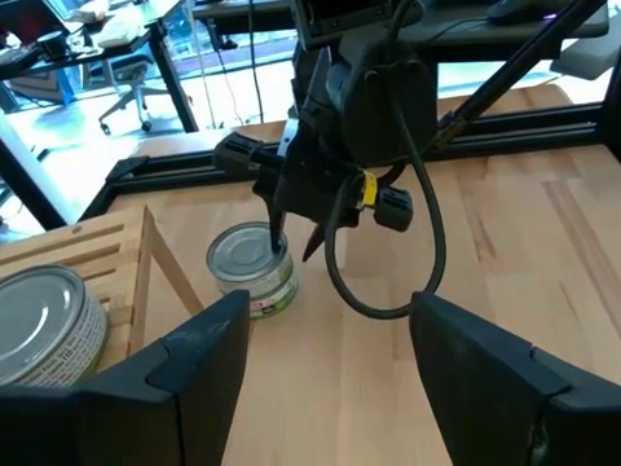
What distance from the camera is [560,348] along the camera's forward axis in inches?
14.10

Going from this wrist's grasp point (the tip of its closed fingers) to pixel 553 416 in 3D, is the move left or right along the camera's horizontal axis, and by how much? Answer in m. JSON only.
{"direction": "right", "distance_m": 0.028}

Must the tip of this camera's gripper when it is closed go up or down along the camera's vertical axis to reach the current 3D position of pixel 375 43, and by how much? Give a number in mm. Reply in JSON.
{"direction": "up", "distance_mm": 127}

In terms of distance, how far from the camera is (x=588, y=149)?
0.543m

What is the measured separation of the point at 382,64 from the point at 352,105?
0.027m

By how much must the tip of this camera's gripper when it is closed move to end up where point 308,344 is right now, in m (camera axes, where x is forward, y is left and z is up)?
(0.294, 0.008, -0.088)

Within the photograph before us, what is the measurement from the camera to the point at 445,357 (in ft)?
0.285

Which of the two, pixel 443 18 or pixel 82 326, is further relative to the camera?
pixel 443 18

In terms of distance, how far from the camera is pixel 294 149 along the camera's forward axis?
307 millimetres

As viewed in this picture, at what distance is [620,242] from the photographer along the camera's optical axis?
0.428 m

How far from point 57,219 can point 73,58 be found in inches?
29.30

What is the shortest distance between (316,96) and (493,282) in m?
0.257

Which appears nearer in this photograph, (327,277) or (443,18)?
(327,277)

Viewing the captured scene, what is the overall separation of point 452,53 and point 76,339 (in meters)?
0.769

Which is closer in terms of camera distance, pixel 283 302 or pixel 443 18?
pixel 283 302

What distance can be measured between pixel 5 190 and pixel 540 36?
3033mm

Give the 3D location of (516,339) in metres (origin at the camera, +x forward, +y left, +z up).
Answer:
(0.079, -0.038, -0.020)

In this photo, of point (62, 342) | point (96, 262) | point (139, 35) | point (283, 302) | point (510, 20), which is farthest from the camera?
point (139, 35)

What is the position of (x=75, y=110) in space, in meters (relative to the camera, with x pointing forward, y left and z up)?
(3.360, 1.940, 1.010)

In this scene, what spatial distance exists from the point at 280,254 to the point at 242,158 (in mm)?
112

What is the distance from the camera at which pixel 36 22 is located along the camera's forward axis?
1977mm

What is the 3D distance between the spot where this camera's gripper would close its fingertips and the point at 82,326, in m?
0.155

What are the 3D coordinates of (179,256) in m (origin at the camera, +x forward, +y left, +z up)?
(0.532, 0.170, -0.031)

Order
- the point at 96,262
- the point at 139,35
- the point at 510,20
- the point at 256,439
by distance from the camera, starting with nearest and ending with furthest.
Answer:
the point at 96,262, the point at 256,439, the point at 510,20, the point at 139,35

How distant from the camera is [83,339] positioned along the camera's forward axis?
0.206 meters

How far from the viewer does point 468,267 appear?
1.436ft

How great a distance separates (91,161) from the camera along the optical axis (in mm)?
2674
